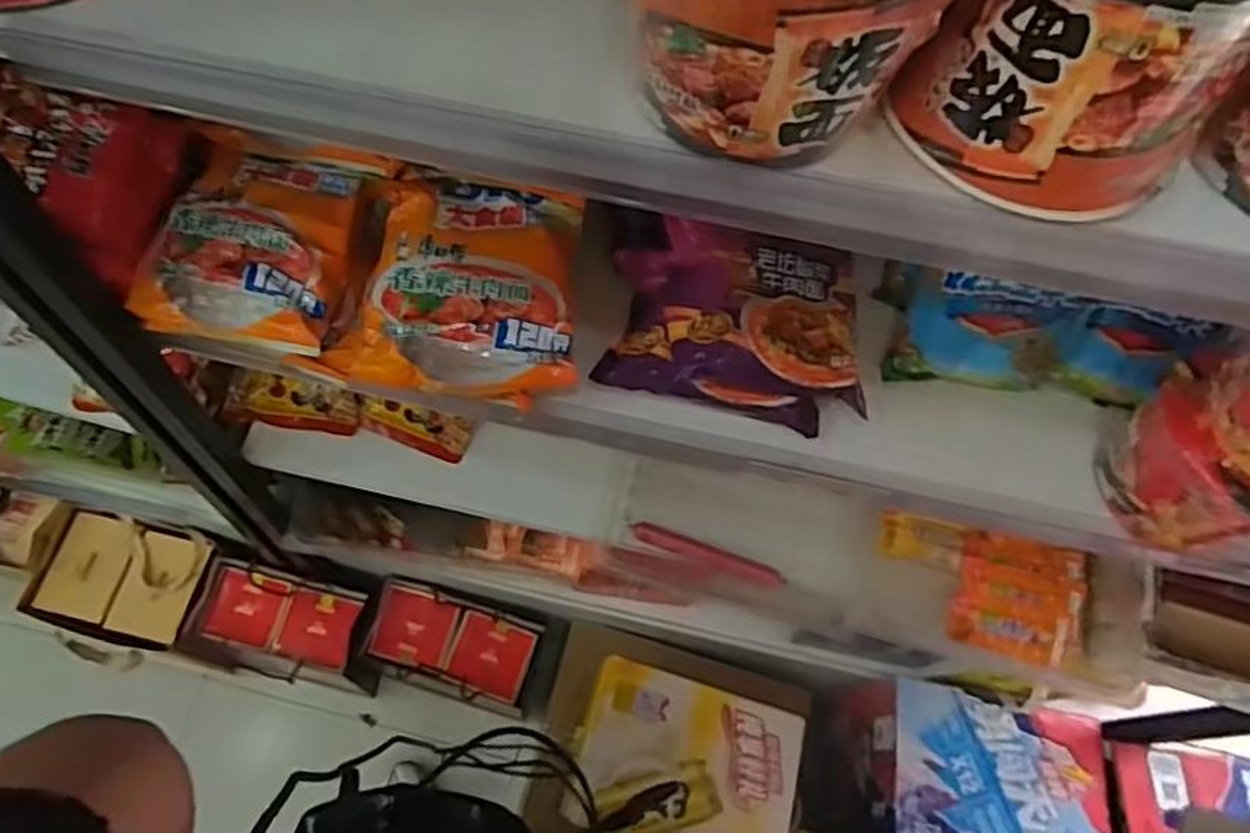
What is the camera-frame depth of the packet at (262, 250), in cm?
63.6
